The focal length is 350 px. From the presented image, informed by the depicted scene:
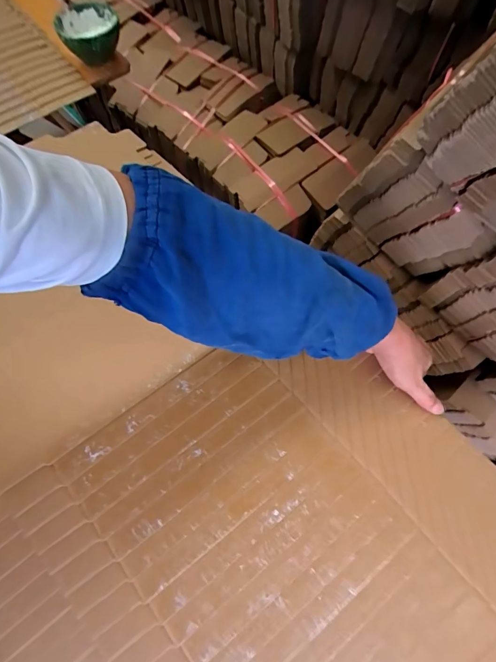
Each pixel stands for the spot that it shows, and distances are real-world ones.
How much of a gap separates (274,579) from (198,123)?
4.288ft

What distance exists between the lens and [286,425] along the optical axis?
397 mm

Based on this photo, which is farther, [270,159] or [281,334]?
[270,159]

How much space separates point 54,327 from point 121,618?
1.334 ft

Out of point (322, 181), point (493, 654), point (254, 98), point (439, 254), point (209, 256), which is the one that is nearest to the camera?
point (209, 256)

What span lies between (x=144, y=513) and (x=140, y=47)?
1655 mm

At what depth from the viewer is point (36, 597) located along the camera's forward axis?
13.34 inches

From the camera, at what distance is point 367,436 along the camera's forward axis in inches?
15.75

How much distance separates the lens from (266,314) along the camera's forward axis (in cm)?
31.4

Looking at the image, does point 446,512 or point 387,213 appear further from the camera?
point 387,213

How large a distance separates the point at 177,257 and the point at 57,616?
0.38 meters

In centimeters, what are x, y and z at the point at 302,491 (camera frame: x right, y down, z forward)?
(5.8, 17.3, 37.0)

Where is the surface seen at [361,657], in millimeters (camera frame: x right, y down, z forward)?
(108, 313, 319)

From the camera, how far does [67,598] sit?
0.33 metres

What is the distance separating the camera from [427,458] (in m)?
0.40

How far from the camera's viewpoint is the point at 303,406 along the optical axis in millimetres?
409

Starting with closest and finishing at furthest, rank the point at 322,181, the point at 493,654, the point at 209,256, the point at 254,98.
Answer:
the point at 209,256
the point at 493,654
the point at 322,181
the point at 254,98

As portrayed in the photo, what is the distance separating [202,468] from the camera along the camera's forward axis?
0.38 metres

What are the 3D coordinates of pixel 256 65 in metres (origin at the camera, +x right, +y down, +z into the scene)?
(0.026, -0.956, 1.370)

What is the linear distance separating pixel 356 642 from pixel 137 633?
0.21 m

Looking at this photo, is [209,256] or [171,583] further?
[171,583]

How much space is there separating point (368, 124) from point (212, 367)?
1049 millimetres

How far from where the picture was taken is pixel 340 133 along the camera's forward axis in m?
1.17
